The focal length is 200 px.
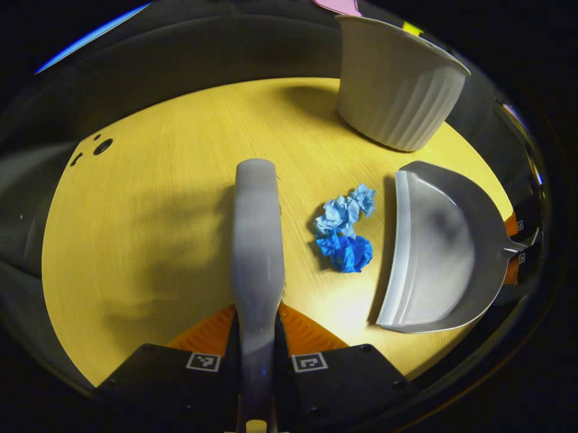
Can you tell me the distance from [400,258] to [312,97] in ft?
1.246

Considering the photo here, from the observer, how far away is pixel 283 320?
111 millimetres

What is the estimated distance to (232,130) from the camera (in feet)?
0.844

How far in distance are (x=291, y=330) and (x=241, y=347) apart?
33mm

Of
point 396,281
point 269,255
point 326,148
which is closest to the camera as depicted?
point 269,255

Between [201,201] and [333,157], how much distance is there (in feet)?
0.598

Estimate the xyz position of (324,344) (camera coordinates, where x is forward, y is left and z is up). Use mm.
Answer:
(81, -23, -77)

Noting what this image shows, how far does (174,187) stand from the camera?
0.199 m

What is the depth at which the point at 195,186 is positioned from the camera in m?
0.204

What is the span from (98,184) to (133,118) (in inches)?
9.18

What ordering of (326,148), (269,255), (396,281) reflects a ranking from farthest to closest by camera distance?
(326,148) → (396,281) → (269,255)

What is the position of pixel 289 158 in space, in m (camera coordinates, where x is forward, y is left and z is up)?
(0.238, -0.003, 0.085)

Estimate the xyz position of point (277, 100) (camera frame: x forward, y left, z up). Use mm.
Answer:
(318, 13, 260)

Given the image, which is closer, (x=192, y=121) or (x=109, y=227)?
(x=109, y=227)

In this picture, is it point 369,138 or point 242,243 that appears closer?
point 242,243

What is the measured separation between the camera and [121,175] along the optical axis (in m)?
0.200

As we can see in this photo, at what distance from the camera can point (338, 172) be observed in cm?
23.5

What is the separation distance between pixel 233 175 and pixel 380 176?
0.642 feet

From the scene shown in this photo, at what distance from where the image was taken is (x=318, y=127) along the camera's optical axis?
0.921 feet

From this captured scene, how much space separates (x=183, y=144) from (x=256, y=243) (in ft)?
0.754

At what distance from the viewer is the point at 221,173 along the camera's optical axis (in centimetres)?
21.6

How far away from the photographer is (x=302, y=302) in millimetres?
157

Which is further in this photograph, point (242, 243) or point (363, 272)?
point (363, 272)
